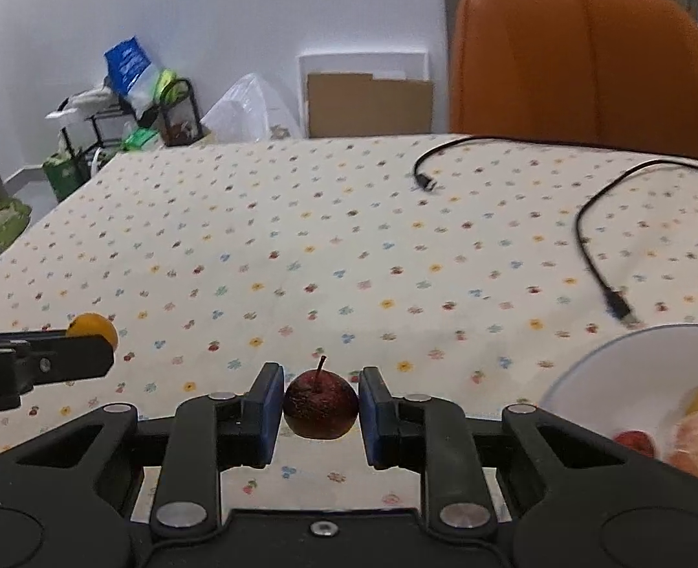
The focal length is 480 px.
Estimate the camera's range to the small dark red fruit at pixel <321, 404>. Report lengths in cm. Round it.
12cm.
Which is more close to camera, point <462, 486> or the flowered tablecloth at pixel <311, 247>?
Point <462, 486>.
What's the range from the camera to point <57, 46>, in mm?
1725mm.
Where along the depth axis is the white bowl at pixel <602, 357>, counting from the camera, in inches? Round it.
8in.
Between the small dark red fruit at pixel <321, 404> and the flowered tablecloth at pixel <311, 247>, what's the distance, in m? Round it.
0.23m.
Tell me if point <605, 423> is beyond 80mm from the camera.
Yes.
